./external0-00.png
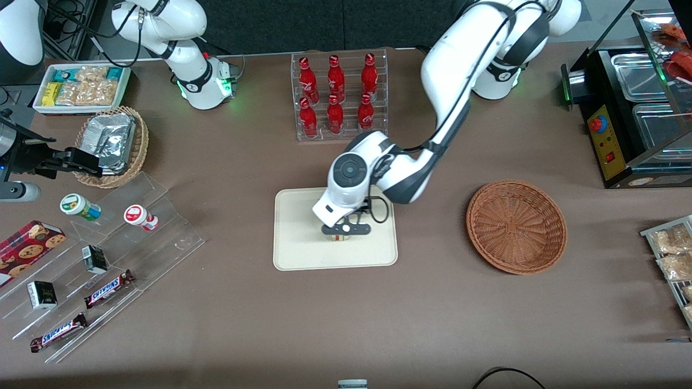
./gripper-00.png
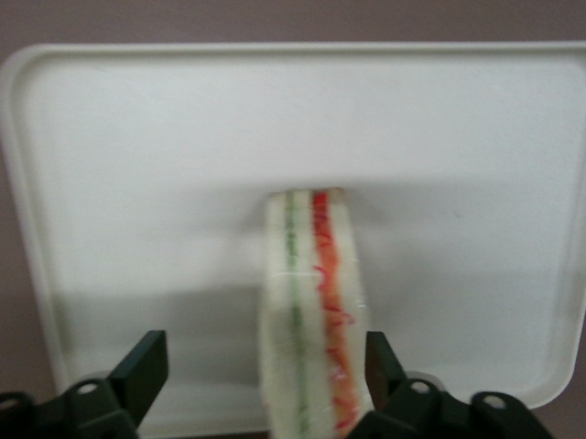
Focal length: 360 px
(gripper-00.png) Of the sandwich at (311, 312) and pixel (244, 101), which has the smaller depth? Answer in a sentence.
The sandwich at (311, 312) is nearer.
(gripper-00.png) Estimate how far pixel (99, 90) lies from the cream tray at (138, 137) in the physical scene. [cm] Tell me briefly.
Approximately 3.4 centimeters.
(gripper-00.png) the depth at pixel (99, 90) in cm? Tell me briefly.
Estimated at 21.0 centimeters.
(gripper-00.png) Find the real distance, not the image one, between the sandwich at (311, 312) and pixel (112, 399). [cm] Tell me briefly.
Close to 9.8 centimeters.
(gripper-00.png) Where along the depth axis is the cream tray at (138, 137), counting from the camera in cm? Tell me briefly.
Looks like 21.8 centimeters.
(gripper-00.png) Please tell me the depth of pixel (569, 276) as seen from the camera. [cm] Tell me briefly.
Looks like 26.4 centimeters.
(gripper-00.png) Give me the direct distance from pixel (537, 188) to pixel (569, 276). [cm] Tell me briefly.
Estimated: 7.6 centimeters.
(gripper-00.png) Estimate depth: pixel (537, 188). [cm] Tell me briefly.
Roughly 24.5 centimeters from the viewpoint.
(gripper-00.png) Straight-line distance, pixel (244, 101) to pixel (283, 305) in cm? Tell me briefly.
Estimated: 12.5 centimeters.
